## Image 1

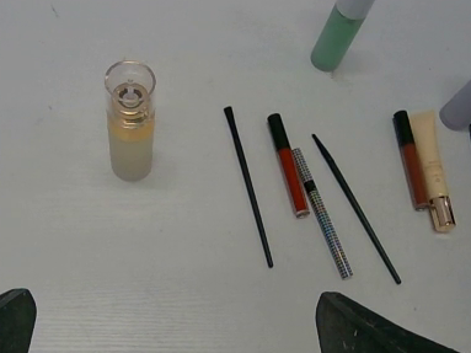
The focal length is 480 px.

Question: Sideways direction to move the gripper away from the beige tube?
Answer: left

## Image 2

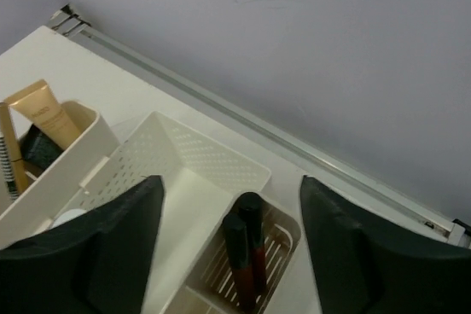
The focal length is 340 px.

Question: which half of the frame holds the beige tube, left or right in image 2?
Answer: left

